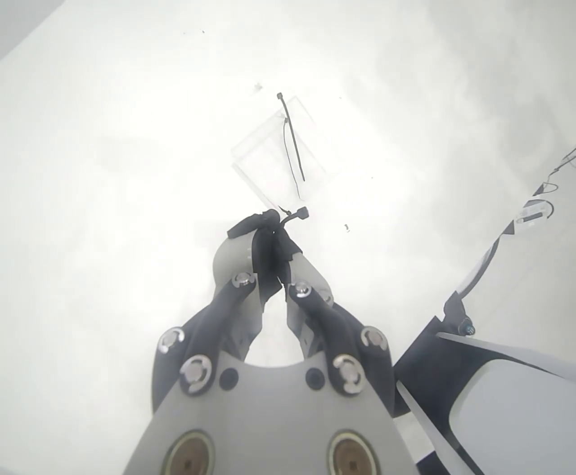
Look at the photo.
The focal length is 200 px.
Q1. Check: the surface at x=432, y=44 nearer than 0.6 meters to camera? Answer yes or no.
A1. Yes

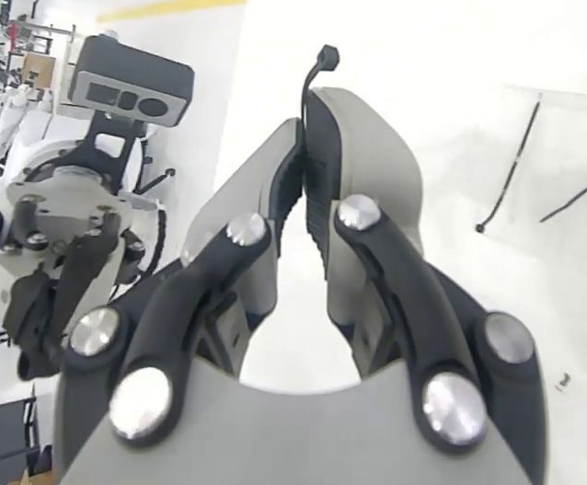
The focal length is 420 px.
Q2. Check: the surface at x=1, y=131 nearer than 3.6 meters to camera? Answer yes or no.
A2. Yes

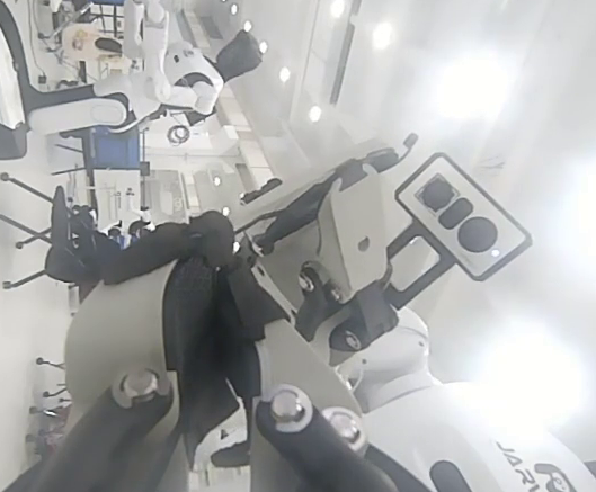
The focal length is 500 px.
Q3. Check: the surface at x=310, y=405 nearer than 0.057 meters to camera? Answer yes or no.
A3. No

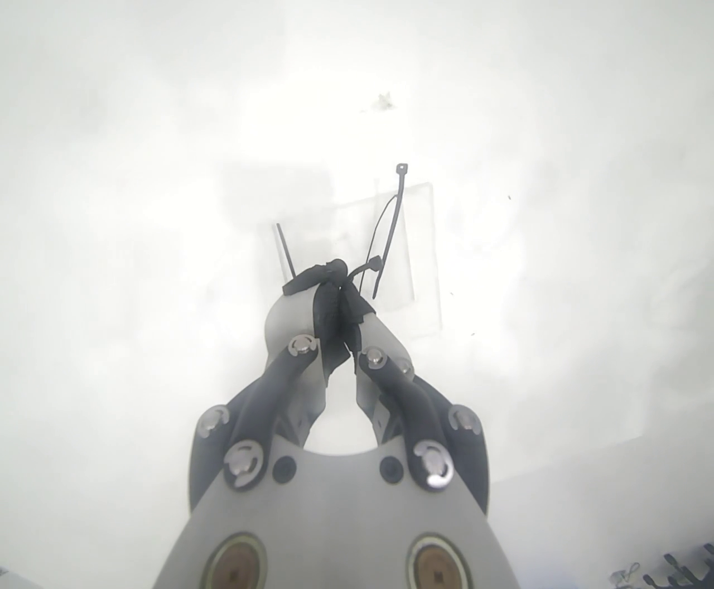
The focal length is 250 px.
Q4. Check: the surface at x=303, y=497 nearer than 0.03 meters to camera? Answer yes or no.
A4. No

